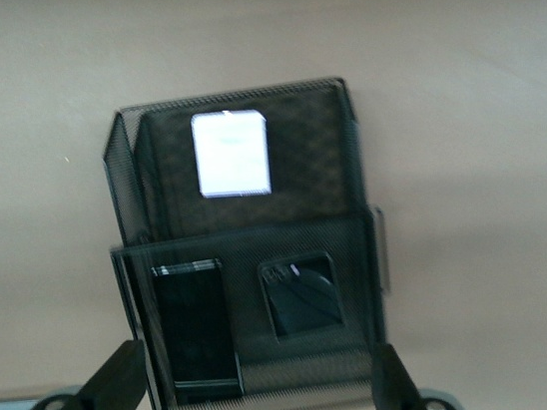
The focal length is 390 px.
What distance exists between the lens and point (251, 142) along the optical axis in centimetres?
40.8

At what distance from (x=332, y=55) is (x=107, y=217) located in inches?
13.94

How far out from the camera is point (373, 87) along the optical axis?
1.558 ft

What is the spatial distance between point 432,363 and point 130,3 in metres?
0.618

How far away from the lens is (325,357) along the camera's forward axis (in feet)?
1.548

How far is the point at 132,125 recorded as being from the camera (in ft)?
1.437

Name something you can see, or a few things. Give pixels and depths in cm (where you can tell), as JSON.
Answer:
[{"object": "basket", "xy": [362, 172]}, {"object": "pale phone", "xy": [231, 153], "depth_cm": 41.1}, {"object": "flip phone", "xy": [301, 294], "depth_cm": 39.7}, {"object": "slab", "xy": [196, 330], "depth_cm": 40.5}]

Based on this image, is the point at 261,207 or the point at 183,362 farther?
the point at 261,207

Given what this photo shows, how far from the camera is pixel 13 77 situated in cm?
48.3

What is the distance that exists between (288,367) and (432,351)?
0.725 feet

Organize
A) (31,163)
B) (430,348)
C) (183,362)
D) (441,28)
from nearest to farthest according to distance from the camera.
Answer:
1. (183,362)
2. (441,28)
3. (31,163)
4. (430,348)

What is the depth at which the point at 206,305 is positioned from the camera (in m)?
0.398

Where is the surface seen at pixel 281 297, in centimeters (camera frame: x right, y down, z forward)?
(0.9, 9.6, 39.8)

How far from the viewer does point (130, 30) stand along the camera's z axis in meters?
0.470

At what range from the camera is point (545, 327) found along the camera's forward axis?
52.6cm

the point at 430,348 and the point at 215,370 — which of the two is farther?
the point at 430,348

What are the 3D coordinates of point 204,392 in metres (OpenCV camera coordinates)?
(-0.076, 0.206, 0.420)

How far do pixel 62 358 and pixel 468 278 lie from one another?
22.81 inches
